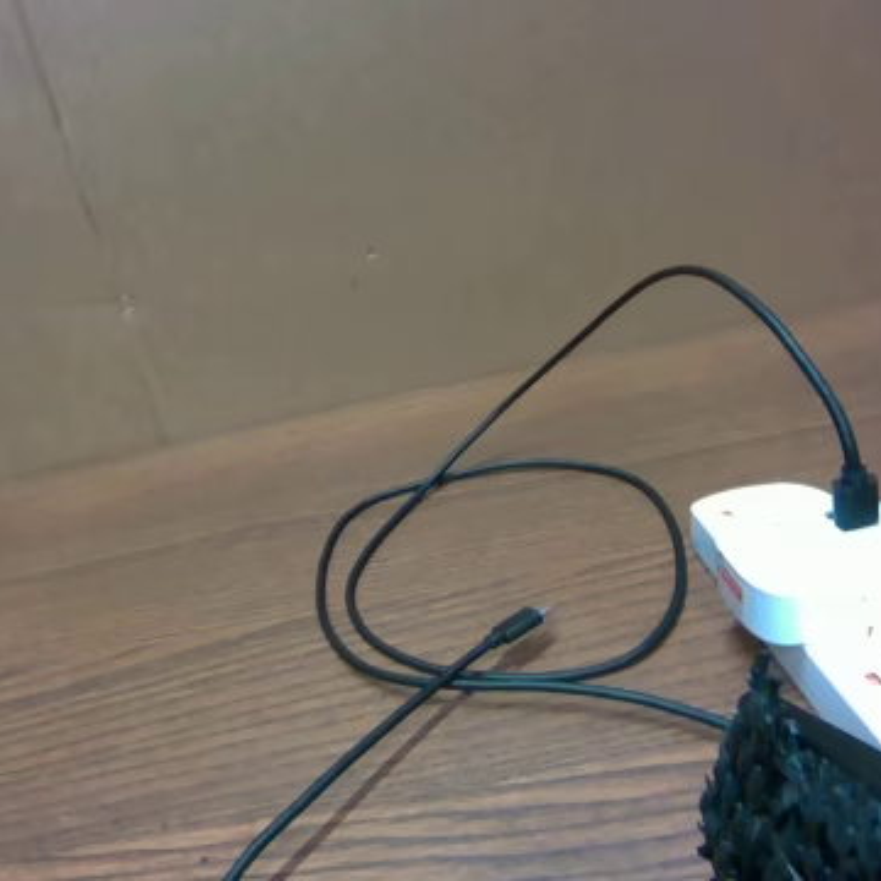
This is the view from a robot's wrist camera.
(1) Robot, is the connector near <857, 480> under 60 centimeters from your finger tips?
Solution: yep
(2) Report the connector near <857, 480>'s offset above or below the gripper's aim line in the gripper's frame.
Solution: 6.0 centimeters down
